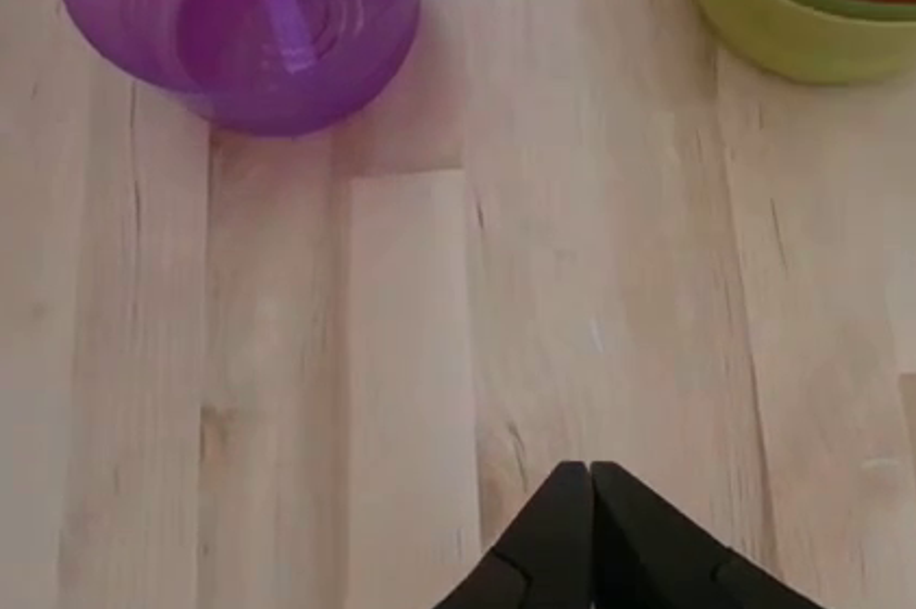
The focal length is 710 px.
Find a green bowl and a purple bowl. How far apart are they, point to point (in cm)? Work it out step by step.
Green bowl: pixel (867, 7), depth ≈ 20.1 cm
Purple bowl: pixel (277, 46), depth ≈ 25.9 cm
Gap across the image ≈ 19.0 cm
Depth gap = 25.9 - 20.1 = 5.8 cm
Total distance = sqrt(gap across the image^2 + depth gap^2) = sqrt(19.0^2 + 5.8^2) = 19.9 cm
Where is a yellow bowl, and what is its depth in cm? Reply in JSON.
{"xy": [812, 46], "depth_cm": 22.3}
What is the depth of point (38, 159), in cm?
25.6
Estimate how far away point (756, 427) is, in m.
0.227
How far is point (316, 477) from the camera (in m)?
0.229
